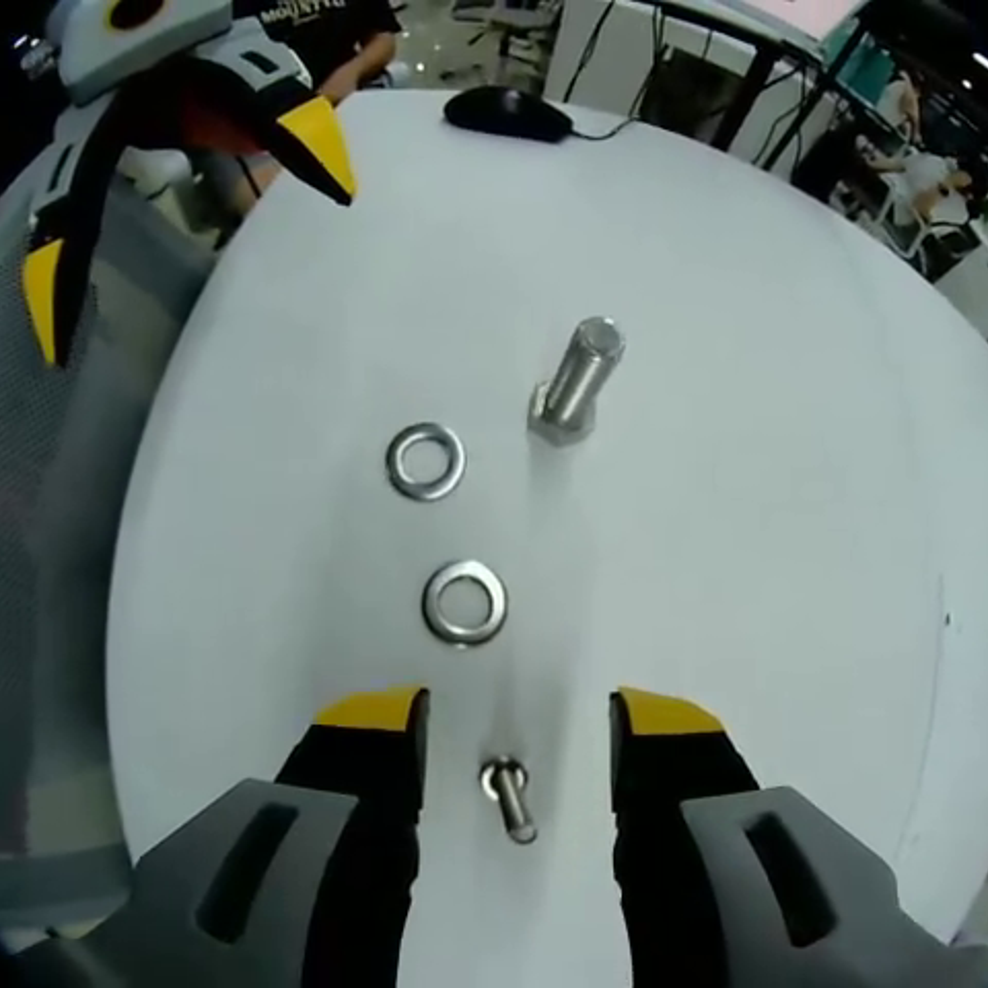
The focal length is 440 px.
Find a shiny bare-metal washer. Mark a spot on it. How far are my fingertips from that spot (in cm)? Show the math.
Where the fingertips would meet: at (514, 703), depth ≈ 12.5 cm
Shiny bare-metal washer: at (470, 571), depth ≈ 18.2 cm
Forward = object depth - fingertip depth = 18.2 - 12.5 = 5.7 cm
Right of the fingertips ≈ -1.7 cm
Down from the fingertips ≈ -3.4 cm
Straight-line distance = √(forward² + right² + down²) = √(5.7² + (-1.7)² + (-3.4)²) = 6.9 cm
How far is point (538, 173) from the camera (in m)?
0.259
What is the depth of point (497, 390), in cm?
20.7
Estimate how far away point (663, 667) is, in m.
0.182
